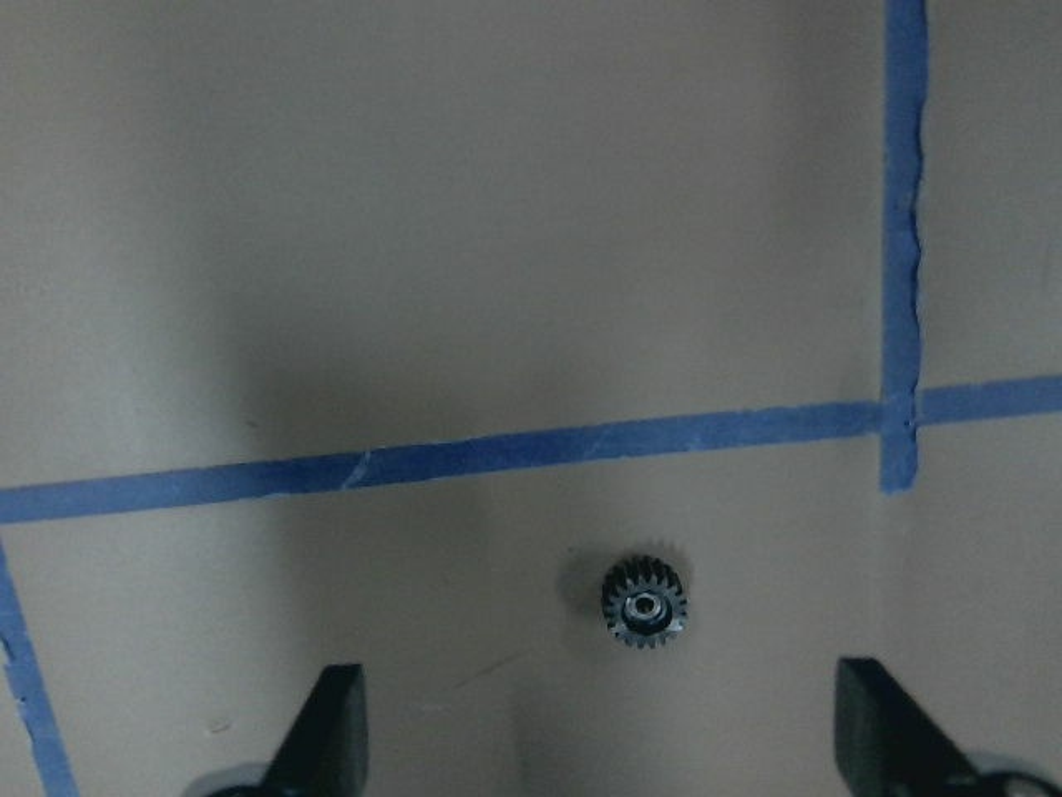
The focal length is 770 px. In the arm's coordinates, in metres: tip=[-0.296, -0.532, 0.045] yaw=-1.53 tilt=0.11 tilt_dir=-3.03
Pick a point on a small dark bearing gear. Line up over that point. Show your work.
Small dark bearing gear: at (643, 601)
Going straight down, the gripper lands at: (580, 572)
Offset right in the image ≈ 0.017 m
Offset up in the image ≈ -0.007 m
Image right, in the arm's axes = (cos(yaw), sin(yaw)) = (cos(-1.53), sin(-1.53)) = (0.041, -0.999)
Image up, in the arm's axes = (-sin(yaw), cos(yaw)) = (0.999, 0.041)
Move = offset right × image right + offset up × image up = 0.017 × (0.041, -0.999) + (-0.007) × (0.999, 0.041) = (-0.006, -0.017) m
Target = tip + move = (-0.296, -0.532) + (-0.006, -0.017) = (-0.302, -0.549) m
Distance to move = √((-0.006)² + (-0.017)²) = 0.018 m
Lined up already (within 0.02 m)? 0.018 < 0.02, so yes
